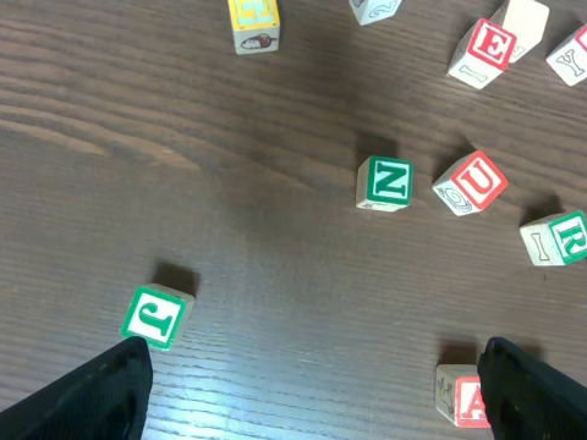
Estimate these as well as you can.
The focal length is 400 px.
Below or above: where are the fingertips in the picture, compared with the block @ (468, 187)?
below
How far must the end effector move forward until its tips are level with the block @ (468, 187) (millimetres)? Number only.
169
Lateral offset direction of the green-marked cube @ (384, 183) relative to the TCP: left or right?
right
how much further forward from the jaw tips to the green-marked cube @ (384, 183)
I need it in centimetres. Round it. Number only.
16
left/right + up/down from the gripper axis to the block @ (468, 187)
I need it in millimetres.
right by 102 / down by 22
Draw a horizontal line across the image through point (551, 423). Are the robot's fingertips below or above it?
above
